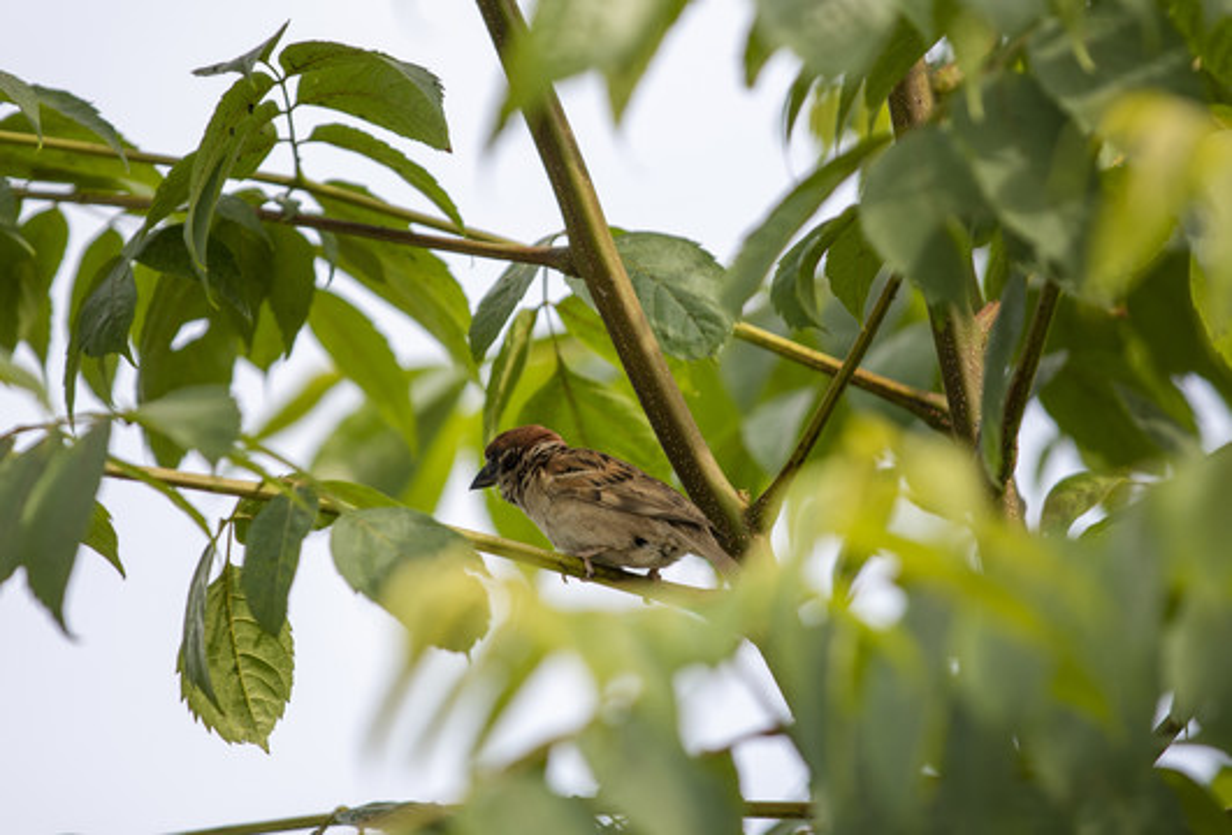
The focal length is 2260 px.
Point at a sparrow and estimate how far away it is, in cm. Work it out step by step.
Pixel: (597, 504)
Edges: (483, 453), (738, 567)
Apparent size = sqrt((738 - 483)^2 + (567 - 453)^2) = 279 px
Actual size ≈ 13.3 cm
Distance = focal length * actual size / apparent size = 2260 * 13.3 / 279 = 107.7 cm
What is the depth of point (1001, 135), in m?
0.583
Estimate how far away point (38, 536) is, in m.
0.614
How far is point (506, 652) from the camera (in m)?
0.551
